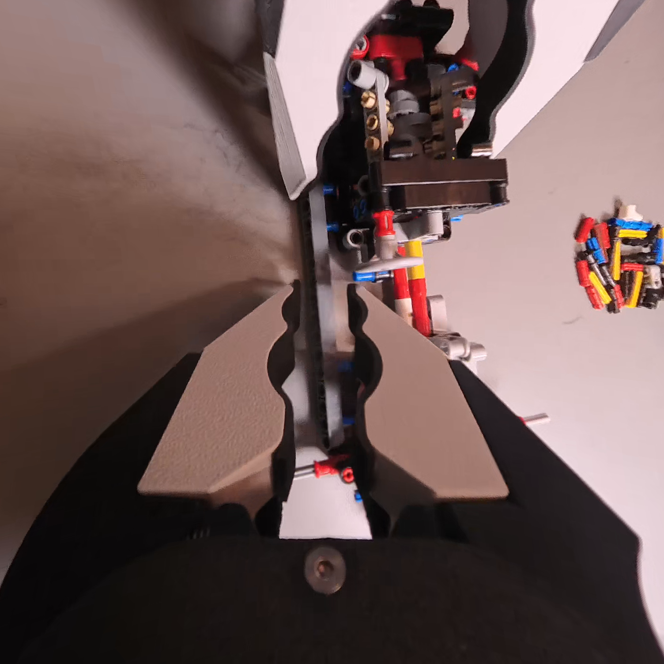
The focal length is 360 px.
The long grey beam at x=323, y=355 and pixel x=103, y=440 sit about 98 mm from each other.
Relative to the camera, the long grey beam at x=323, y=355 is deeper than pixel x=250, y=579 by 111 mm.
The camera sees pixel x=425, y=95 at a depth of 140 mm.
The image puts pixel x=515, y=38 at a depth of 103 mm.
Depth comparison of pixel x=318, y=481 and pixel x=103, y=440: the farther is pixel x=318, y=481.
In this image, the depth of pixel x=24, y=303 is roughly 128 mm.
Seen from the camera, pixel x=142, y=509 lies at a depth of 61 mm.
